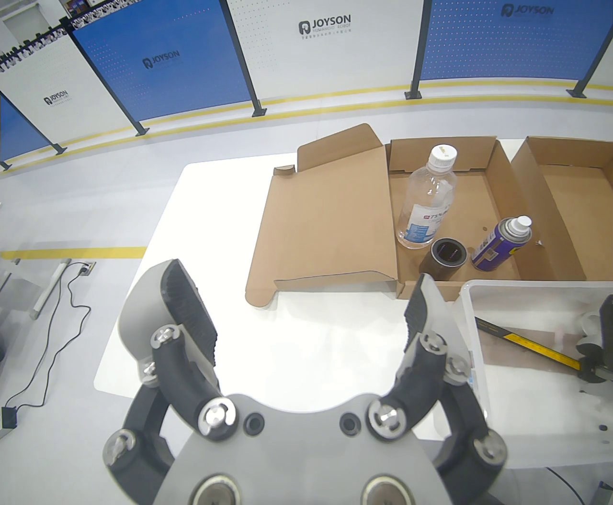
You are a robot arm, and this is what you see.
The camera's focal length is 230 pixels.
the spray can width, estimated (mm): 46
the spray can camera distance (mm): 313
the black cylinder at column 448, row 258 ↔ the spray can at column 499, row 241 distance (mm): 69
